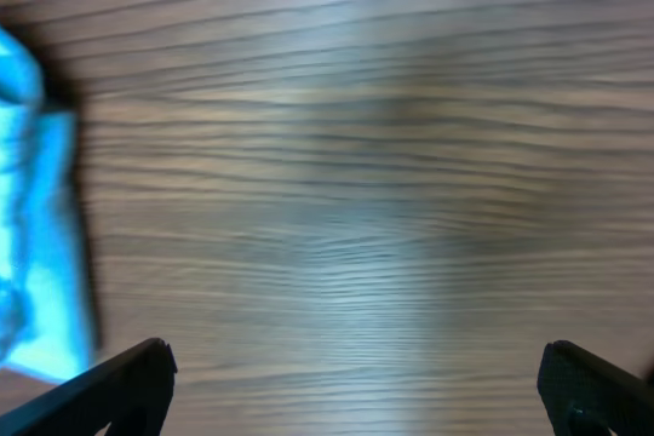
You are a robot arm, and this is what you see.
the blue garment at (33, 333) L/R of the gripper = Left.
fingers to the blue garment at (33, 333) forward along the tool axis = 9 centimeters.
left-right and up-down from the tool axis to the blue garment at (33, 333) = Left 17 centimeters; down 7 centimeters.
